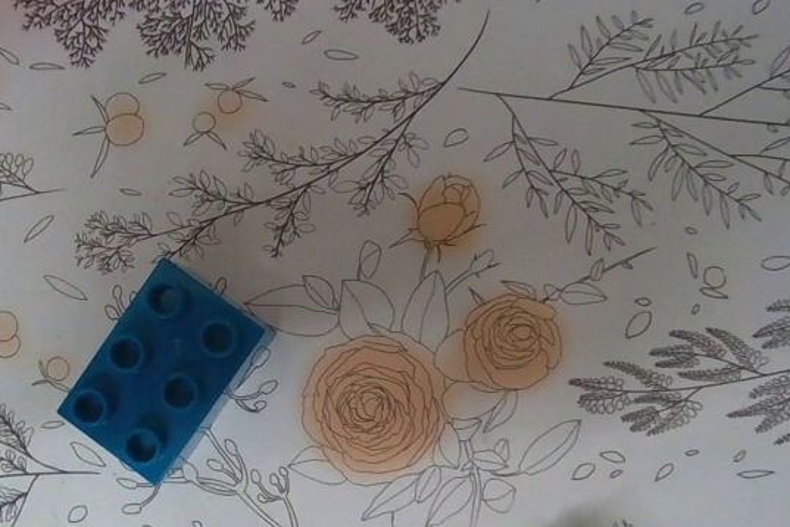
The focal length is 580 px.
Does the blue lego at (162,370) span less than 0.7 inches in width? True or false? false
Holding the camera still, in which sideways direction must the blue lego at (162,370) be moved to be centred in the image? right
